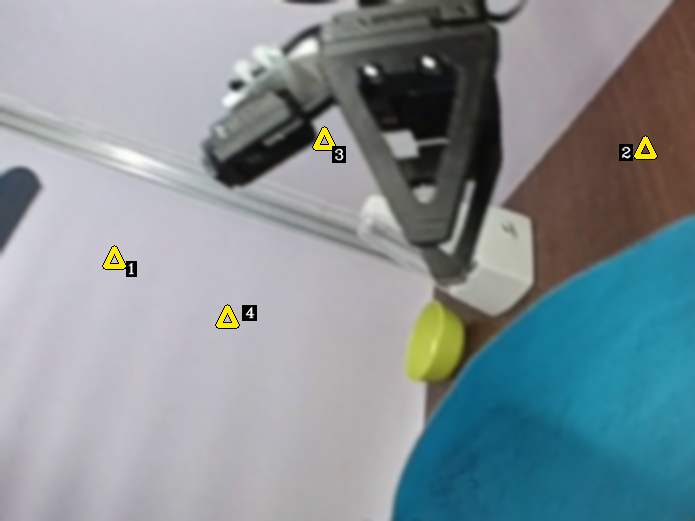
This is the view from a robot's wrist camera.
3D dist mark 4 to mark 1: 194 millimetres.
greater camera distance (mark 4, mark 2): Mark 4.
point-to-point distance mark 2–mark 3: 471 millimetres.
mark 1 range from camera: 832 millimetres.
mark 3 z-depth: 845 millimetres.
